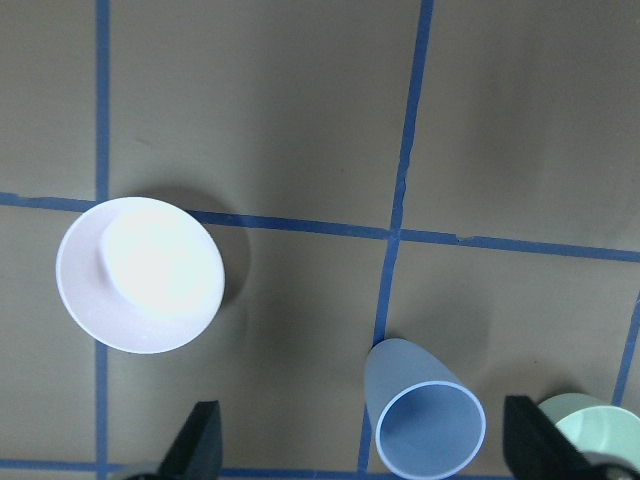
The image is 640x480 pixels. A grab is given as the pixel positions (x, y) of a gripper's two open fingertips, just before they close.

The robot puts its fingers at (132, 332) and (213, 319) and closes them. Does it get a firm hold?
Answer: No

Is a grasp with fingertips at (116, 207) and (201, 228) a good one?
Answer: No

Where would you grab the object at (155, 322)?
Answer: [[82, 203], [137, 253]]

